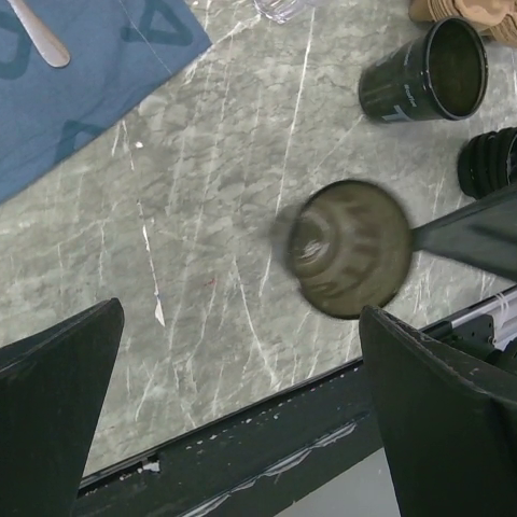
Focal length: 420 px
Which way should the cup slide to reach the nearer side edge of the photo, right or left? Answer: right
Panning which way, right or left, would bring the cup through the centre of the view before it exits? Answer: right
